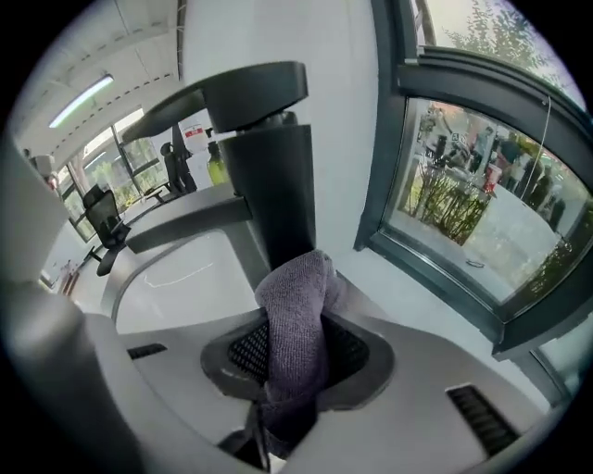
Operator: What depth does the camera see the black faucet at x=268, y=167 at (inches)?
Robot: about 2.5in
Operator: Depth check: which is nearer the camera, the spot at pixel x=370, y=230 or the spot at pixel x=201, y=248?
Robot: the spot at pixel x=201, y=248
Operator: For this image, is the camera closer to the spot at pixel x=386, y=230 or not, when compared with the spot at pixel x=356, y=123? Answer yes or no.
Robot: no
Operator: Camera-to-spot at pixel x=390, y=130 range (inches)?
Robot: about 11.2in
Operator: Say the depth of the spot at pixel x=351, y=224. In inches, please.
Robot: about 18.8in
Operator: Looking at this photo, what's the depth of the spot at pixel x=216, y=192 (inches)?
Robot: about 3.5in
Operator: How much is the distance from the black faucet at x=268, y=167 to the spot at pixel x=201, y=248 (inches)?
Robot: about 10.4in
Operator: need distance the spot at pixel x=370, y=230 to the spot at pixel x=216, y=192
In inches, please.
Robot: about 23.4in
